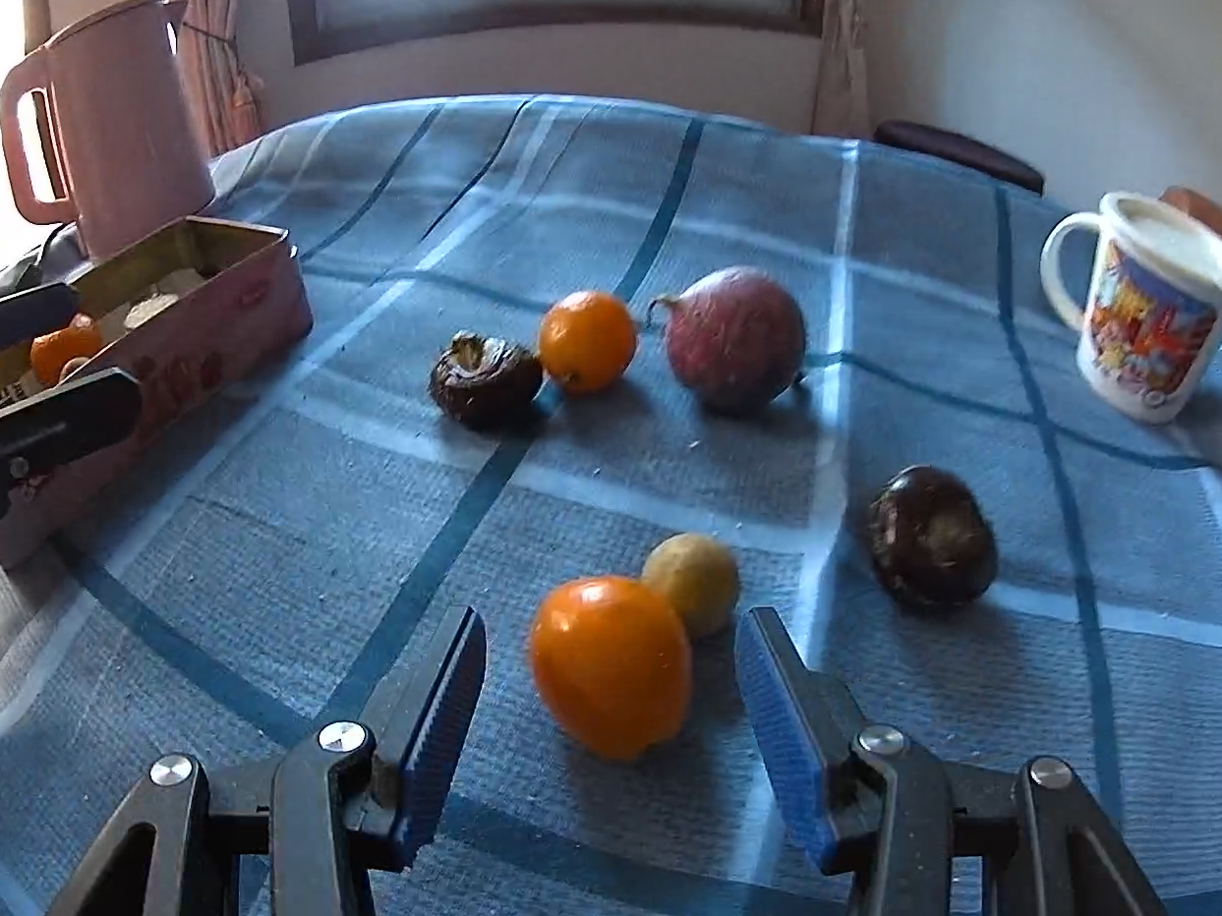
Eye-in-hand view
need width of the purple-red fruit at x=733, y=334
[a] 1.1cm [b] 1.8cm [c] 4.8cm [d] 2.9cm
c

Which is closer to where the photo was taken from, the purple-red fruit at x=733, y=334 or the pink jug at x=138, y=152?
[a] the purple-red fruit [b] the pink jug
a

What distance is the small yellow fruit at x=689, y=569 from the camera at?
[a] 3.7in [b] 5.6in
b

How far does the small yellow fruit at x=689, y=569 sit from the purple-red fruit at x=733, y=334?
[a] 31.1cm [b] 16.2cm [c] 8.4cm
c

